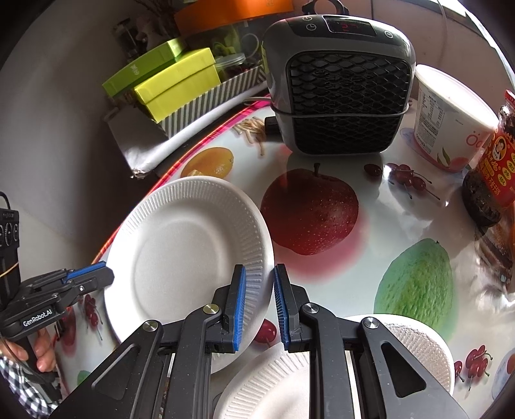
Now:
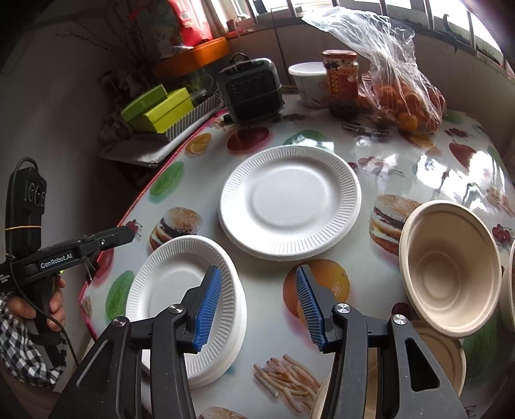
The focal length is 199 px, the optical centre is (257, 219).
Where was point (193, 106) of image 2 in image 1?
[220, 81]
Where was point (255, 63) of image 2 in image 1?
[378, 32]
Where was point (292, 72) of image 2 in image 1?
[431, 84]
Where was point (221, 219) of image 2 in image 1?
out of view
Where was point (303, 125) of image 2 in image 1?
[423, 216]
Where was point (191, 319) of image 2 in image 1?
on the gripper
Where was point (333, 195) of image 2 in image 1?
out of view
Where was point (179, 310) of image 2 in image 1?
on the gripper
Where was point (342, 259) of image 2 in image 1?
out of view
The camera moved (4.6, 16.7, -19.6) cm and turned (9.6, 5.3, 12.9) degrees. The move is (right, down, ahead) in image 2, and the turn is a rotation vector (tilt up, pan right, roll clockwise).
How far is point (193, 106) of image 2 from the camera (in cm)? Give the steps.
Match in image 1: (220, 81)
Lens distortion: too large to triangulate
Depth ≈ 53.8 cm
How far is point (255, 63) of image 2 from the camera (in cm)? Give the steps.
Match in image 1: (378, 32)
Lens distortion: too large to triangulate
Depth ≈ 28.5 cm
